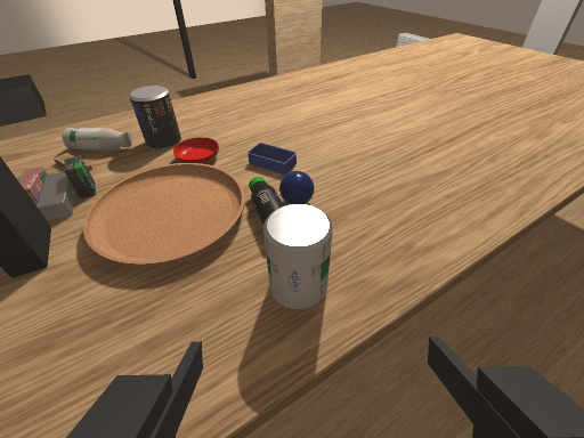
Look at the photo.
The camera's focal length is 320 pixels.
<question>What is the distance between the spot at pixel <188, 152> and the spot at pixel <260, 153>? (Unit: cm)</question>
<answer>14.8</answer>
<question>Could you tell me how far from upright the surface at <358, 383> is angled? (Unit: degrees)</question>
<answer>90</answer>
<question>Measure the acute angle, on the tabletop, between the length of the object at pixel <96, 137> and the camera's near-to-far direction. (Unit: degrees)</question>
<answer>85</answer>
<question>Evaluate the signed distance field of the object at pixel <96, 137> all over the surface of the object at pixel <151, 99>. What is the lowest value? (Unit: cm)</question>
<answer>2.4</answer>
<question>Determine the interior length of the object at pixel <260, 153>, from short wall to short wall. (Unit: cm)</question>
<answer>8.2</answer>
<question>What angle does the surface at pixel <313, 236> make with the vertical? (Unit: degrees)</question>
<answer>89</answer>
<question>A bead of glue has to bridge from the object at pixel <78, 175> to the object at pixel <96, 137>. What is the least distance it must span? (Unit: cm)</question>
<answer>10.3</answer>
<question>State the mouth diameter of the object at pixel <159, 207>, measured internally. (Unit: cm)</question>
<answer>23.1</answer>
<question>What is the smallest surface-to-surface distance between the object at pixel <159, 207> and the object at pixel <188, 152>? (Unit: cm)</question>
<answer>1.2</answer>
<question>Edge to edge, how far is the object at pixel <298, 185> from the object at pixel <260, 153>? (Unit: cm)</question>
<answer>5.6</answer>
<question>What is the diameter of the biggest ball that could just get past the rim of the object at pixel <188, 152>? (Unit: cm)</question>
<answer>8.6</answer>
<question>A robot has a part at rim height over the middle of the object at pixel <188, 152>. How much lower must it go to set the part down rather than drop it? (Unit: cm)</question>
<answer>1.8</answer>
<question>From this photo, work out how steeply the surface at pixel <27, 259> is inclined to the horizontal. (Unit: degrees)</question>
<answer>90</answer>
